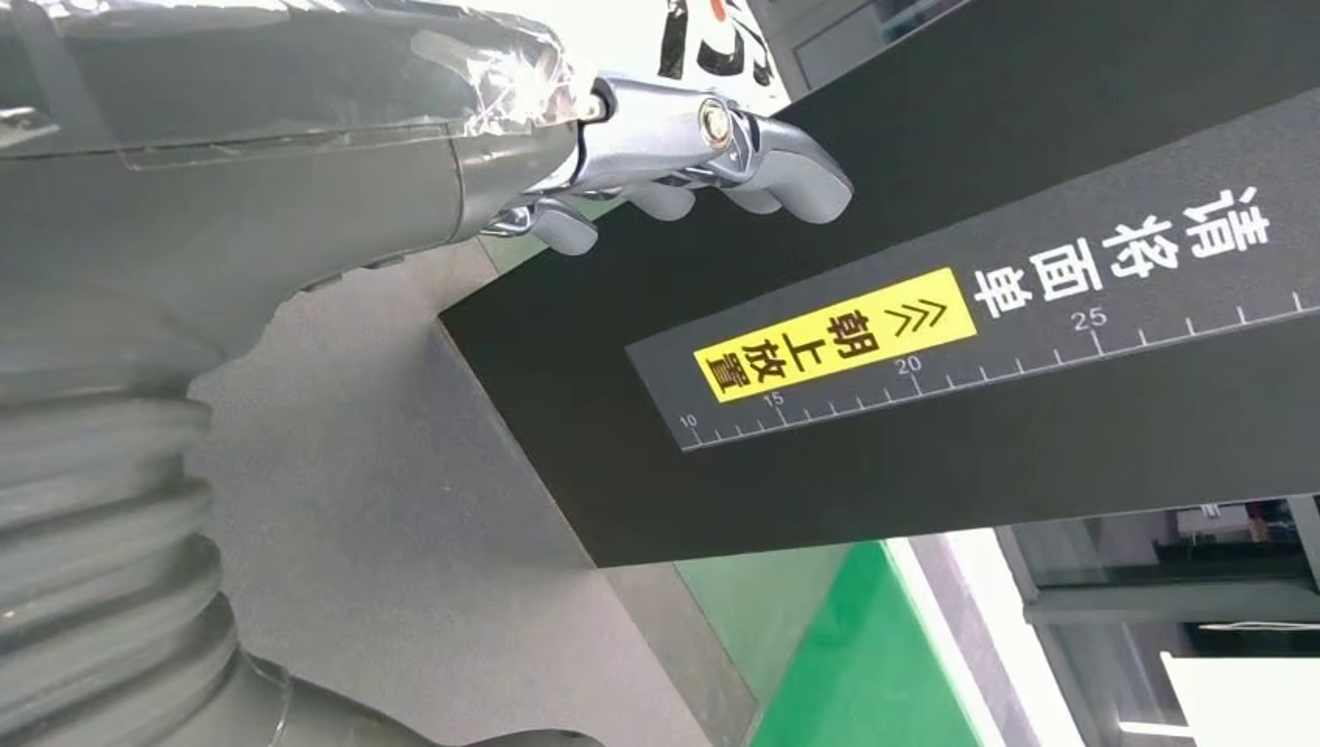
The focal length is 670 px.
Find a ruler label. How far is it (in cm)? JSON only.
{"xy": [1157, 256], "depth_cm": 14.0}
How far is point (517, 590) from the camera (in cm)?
26.6
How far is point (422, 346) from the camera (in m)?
0.26
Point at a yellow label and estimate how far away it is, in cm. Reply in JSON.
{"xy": [909, 318], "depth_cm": 17.4}
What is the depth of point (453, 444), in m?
0.26
